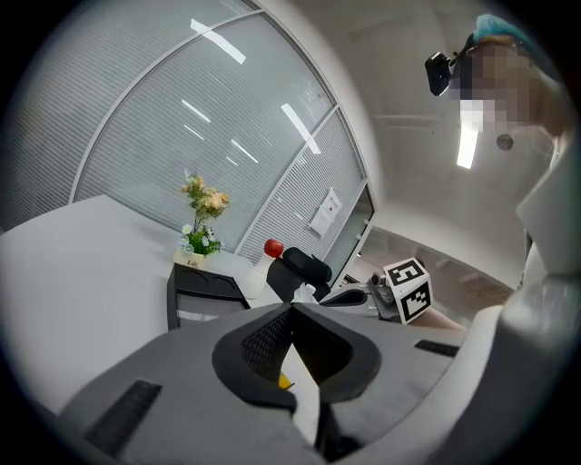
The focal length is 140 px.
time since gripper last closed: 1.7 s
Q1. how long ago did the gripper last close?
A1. 1.7 seconds ago

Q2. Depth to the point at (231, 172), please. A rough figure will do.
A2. The camera is 76 centimetres from the point at (231, 172).

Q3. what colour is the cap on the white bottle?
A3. the cap on the bottle is red.

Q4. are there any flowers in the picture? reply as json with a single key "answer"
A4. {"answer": "yes"}

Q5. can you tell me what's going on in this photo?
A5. a wide-angle view past a dark gripper shows a white table with a small flower arrangement, a dark container and a bottle, with a person at the right and blinds behind glass panels.

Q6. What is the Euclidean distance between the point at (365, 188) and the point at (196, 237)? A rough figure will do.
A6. Best guess: 224 centimetres.

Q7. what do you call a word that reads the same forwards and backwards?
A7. it's called a palindrome.

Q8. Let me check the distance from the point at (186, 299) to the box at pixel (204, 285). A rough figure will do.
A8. roughly 7 centimetres

